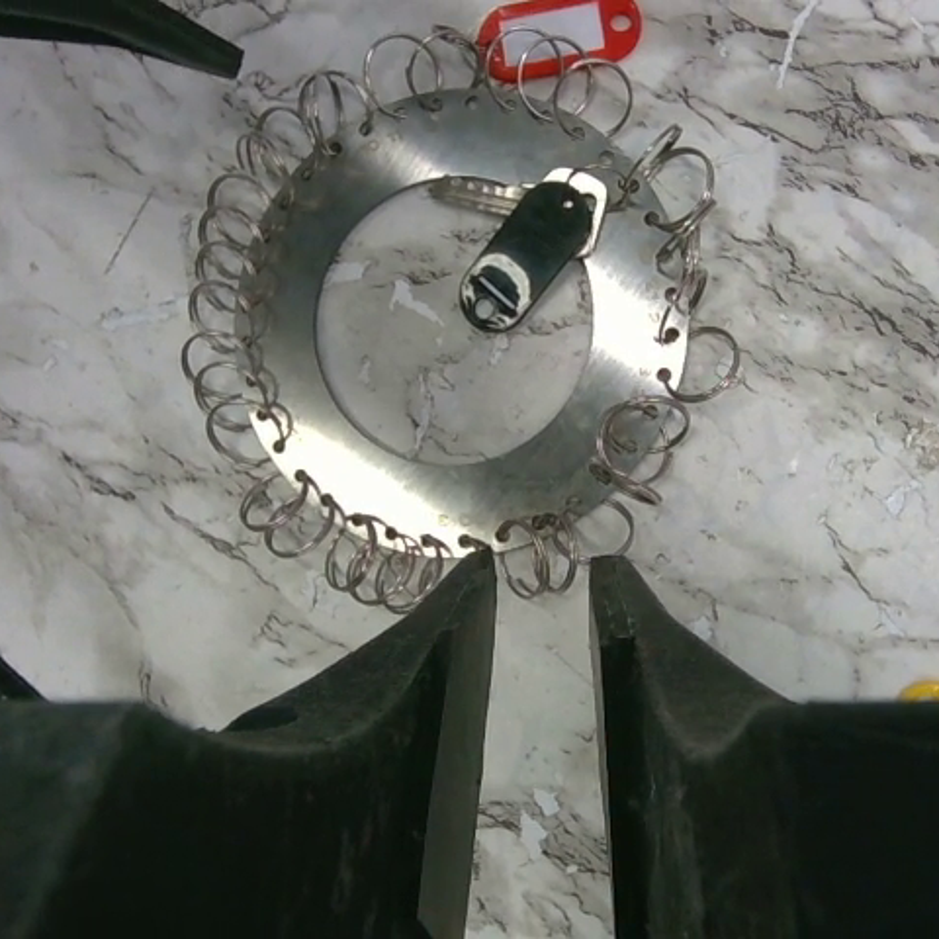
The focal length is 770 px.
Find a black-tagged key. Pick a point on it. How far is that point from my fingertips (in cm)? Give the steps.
Where the fingertips would meet: at (541, 567), depth ~ 14.9 cm
Black-tagged key: at (544, 233), depth ~ 22.1 cm
Forward = object depth - fingertip depth = 22.1 - 14.9 = 7.2 cm
Right of the fingertips ~ -0.2 cm
Down from the fingertips ~ -8.7 cm
Distance = sqrt(forward**2 + right**2 + down**2) = sqrt(7.2**2 + (-0.2)**2 + (-8.7)**2) = 11.3 cm
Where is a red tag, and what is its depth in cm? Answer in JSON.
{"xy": [605, 40], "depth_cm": 22.6}
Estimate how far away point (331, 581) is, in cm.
23.4
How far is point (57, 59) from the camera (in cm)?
25.5
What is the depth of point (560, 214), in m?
0.221
